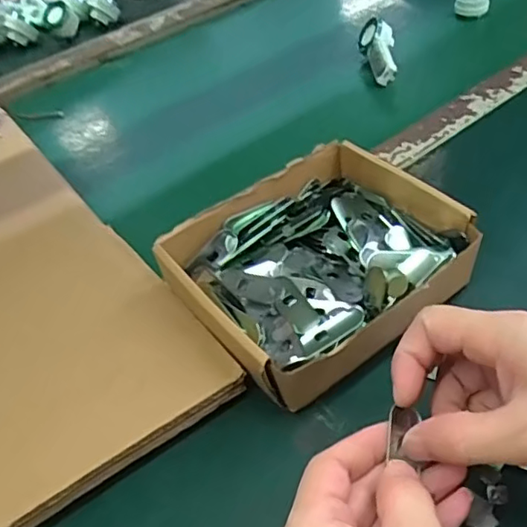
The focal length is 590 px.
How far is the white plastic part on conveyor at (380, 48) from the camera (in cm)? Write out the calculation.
Opposite edges: (373, 16), (381, 87)
True size: about 7.5 cm
Apparent size = sqrt((381 - 373)^2 + (87 - 16)^2) = 71 px
Distance = focal length * true size / apparent size = 590 * 7.5 / 71 = 62.3 cm
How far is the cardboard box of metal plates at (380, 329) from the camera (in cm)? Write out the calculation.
Opposite edges: (244, 371), (466, 205)
True size: about 18.2 cm
Apparent size = sqrt((466 - 244)^2 + (371 - 205)^2) = 277 px
Distance = focal length * true size / apparent size = 590 * 18.2 / 277 = 38.8 cm
